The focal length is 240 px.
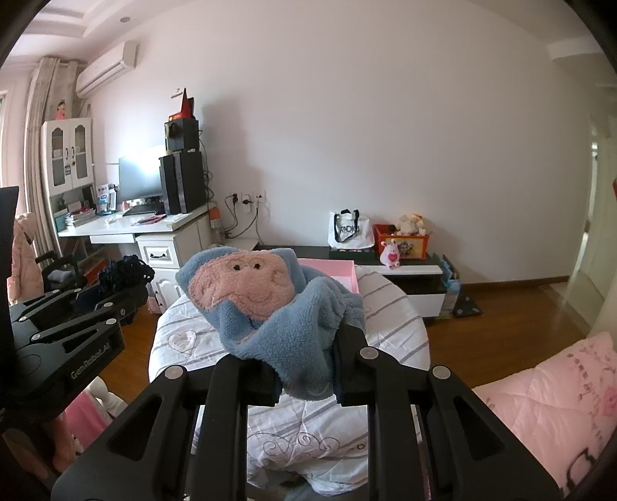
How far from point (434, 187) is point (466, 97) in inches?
30.51

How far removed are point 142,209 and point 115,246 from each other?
83.4 cm

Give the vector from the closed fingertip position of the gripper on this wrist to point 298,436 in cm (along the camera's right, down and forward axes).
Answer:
(-1.2, 21.2, 11.4)

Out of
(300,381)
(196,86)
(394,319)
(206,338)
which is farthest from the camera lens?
(196,86)

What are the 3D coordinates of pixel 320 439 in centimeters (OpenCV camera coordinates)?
(1.8, 25.2, 24.0)

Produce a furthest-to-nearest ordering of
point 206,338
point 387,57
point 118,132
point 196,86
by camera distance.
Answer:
point 118,132, point 196,86, point 387,57, point 206,338

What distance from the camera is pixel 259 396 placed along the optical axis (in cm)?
6.3

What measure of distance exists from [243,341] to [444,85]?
6.195 feet

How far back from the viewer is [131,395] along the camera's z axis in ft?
2.845

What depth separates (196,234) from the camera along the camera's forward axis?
138.2 cm

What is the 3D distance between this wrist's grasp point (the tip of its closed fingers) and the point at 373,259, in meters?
1.385

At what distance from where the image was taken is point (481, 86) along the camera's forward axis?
110.8cm

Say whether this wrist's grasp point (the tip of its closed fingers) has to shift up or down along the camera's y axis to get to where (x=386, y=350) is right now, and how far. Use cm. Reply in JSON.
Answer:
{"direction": "down", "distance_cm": 14.8}

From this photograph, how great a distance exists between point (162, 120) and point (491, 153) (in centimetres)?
254.5

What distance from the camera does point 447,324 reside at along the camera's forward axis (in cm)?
139.7

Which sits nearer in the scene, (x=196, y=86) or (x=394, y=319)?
(x=394, y=319)

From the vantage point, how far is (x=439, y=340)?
4.154ft

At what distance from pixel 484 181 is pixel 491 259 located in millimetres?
689

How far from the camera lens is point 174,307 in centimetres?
50.8

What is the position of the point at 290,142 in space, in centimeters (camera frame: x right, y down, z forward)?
(-10.8, -69.2, 144.1)

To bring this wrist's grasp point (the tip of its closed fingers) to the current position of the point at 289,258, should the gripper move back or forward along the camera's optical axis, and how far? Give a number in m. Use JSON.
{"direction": "back", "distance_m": 0.025}

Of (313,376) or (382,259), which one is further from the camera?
(382,259)

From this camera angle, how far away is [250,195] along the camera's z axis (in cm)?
159.3

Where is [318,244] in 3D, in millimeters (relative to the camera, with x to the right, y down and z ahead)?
(85, -25, 1690)

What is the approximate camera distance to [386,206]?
5.086 ft

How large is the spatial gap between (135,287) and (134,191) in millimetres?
1848

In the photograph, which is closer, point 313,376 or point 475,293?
point 313,376
